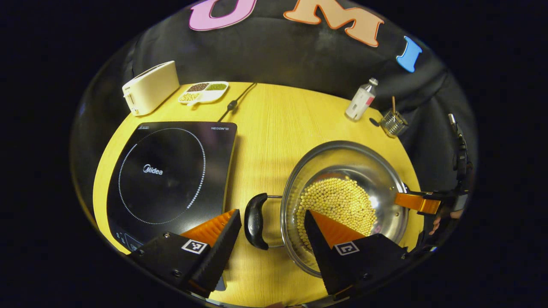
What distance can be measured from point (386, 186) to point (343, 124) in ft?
0.823

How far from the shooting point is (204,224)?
0.325 ft

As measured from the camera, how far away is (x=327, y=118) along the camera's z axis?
14.93 inches

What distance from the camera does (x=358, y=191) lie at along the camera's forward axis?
0.785ft

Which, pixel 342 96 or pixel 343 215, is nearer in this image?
pixel 343 215

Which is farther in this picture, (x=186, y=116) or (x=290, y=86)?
(x=290, y=86)

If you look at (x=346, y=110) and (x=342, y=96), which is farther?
(x=342, y=96)

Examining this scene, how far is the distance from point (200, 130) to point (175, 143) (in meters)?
0.055

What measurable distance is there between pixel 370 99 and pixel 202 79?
1.981 ft

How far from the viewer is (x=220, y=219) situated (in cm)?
11.5

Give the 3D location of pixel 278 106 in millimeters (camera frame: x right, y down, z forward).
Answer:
(11, -164, 372)

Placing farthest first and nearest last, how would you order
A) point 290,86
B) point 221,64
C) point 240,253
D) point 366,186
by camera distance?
point 290,86 → point 221,64 → point 366,186 → point 240,253

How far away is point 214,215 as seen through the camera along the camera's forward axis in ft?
0.474

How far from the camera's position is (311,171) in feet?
0.737

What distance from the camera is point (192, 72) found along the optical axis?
1.204ft

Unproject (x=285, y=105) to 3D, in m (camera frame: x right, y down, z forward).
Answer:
(0.034, -0.174, 0.382)

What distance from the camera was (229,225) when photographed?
0.106 meters

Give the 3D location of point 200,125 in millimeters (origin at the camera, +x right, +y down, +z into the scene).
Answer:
(-141, -68, 227)

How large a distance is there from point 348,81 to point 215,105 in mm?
494

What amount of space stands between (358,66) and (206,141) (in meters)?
0.558

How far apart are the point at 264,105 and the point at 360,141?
30.6 cm

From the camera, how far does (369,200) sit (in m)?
0.228

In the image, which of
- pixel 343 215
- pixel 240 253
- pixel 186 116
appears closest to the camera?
pixel 240 253
